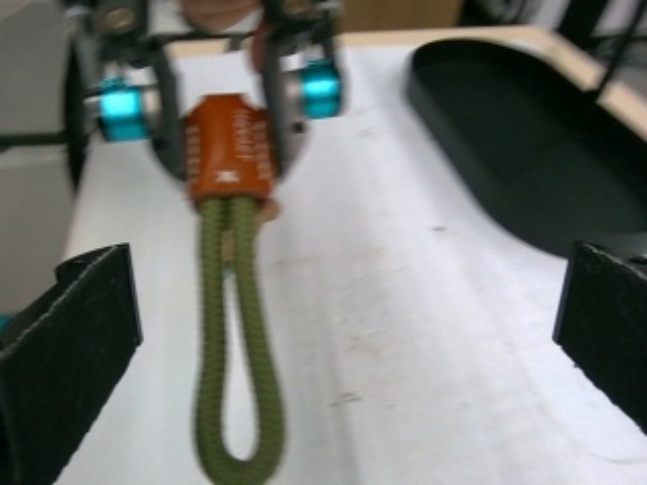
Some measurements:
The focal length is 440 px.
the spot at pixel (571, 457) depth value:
223 mm.
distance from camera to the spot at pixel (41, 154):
1396 mm.
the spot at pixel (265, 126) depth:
132 mm.
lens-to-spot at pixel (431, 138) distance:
411 mm.
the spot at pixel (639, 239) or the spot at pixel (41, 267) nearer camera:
The spot at pixel (639, 239).
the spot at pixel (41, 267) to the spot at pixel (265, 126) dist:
1194 mm.
